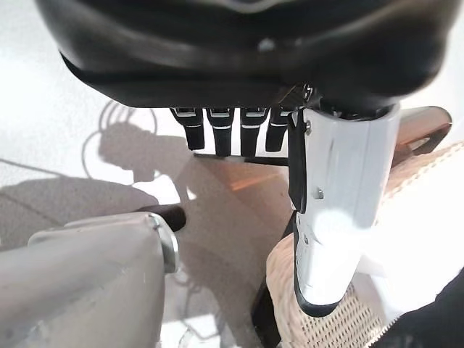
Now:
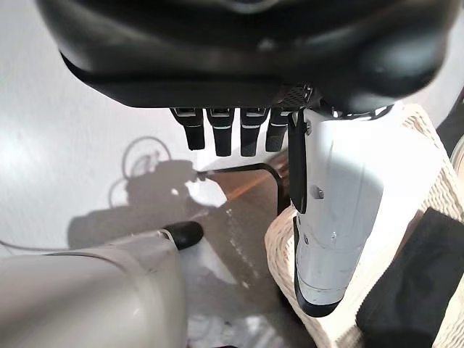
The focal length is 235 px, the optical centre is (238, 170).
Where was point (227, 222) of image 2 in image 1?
[215, 216]
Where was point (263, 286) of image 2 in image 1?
[238, 295]
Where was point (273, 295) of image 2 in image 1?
[247, 307]
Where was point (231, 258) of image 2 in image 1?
[210, 258]
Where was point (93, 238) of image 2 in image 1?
[50, 204]
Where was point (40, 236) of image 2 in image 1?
out of view
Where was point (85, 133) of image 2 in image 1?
[67, 74]
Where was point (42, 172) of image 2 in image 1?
[1, 108]
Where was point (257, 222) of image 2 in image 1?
[247, 224]
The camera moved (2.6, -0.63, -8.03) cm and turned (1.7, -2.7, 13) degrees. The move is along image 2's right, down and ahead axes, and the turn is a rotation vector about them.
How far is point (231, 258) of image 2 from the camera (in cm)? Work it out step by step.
Same point in image 1: (210, 258)
Lens distortion: small
Corrected for the turn = (210, 258) rotated by (-1.7, 2.7, -13) degrees = (242, 269)
Disparity in x = 242 - 231 = 11 px
Pixels from centre = 242 - 238 = 4 px
Depth = (focal length * move right - pixels from centre * move ahead) / disparity = (235 * 2.6 - 4 * (-8.03)) / 11 = (611 - (-32.12)) / 11 = 643.12 / 11 = 58.5 cm
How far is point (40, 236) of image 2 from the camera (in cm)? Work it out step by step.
Same point in image 1: out of view, so can't triangulate
Depth ~ 43.2 cm
